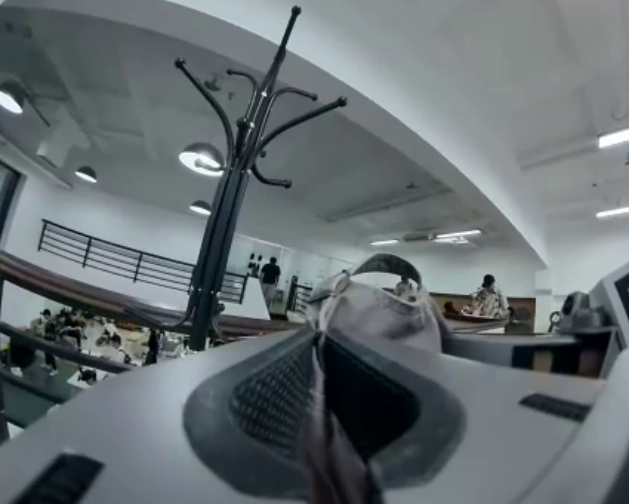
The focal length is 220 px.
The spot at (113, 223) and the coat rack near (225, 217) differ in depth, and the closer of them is the coat rack near (225, 217).
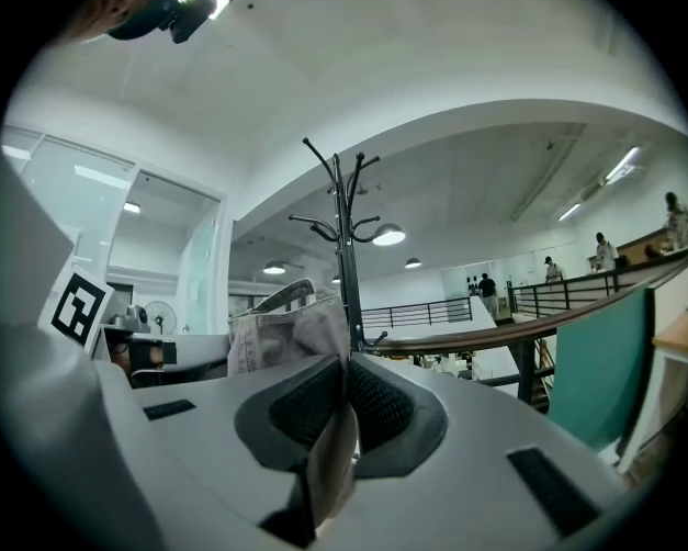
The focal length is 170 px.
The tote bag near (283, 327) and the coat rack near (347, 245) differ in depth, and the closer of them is the tote bag.
